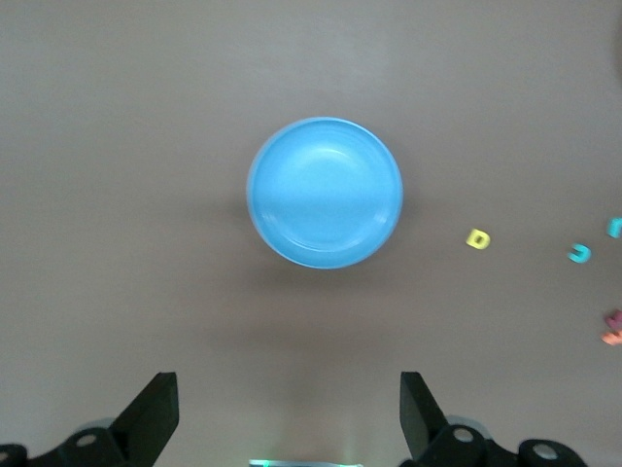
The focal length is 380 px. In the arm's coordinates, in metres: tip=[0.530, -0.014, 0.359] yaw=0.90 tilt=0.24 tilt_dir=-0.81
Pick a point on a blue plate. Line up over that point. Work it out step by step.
Blue plate: pixel (325, 192)
Spot straight below the gripper: (314, 198)
Error right in the image ≈ 0.014 m
Error up in the image ≈ 0.008 m
Image right, in the arm's axes = (cos(yaw), sin(yaw)) = (cos(0.90), sin(0.90)) = (0.622, 0.783)
Image up, in the arm's axes = (-sin(yaw), cos(yaw)) = (-0.783, 0.622)
Move = error right × image right + error up × image up = 0.014 × (0.622, 0.783) + 0.008 × (-0.783, 0.622) = (0.002, 0.016) m
Goal = tip + move = (0.530, -0.014) + (0.002, 0.016) = (0.532, 0.002) m
Distance to move = √(0.002² + 0.016²) = 0.016 m
Lined up to begin with (within 0.02 m)? 0.016 < 0.02, so yes
